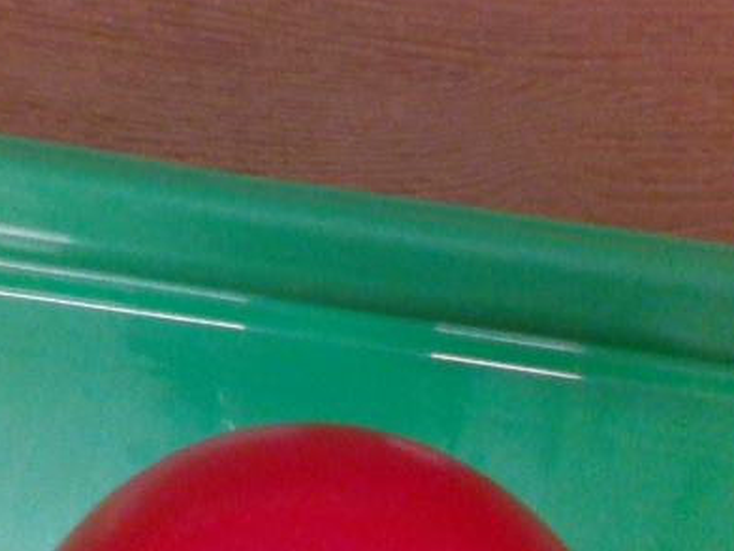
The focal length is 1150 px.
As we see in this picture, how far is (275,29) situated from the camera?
25.3 centimetres

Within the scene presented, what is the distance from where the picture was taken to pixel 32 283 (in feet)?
0.829

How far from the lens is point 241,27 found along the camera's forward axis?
0.828ft

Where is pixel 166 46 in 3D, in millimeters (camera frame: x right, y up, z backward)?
(-44, 50, -252)

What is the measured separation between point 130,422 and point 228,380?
0.024m

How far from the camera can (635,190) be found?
0.259 meters

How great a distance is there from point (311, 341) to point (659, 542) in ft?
0.300

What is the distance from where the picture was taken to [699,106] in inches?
10.13

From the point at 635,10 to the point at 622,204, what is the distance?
1.65 inches

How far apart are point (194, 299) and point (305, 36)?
0.063m

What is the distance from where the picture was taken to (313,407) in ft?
0.847

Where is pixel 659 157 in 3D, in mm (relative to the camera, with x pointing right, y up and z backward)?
(64, 26, -258)

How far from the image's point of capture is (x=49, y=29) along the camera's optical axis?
251 millimetres

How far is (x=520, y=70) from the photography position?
0.255 metres

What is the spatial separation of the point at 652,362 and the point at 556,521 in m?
0.042

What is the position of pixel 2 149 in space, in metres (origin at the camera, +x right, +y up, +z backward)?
(-0.041, 0.014, -0.129)

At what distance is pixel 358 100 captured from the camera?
0.255 meters
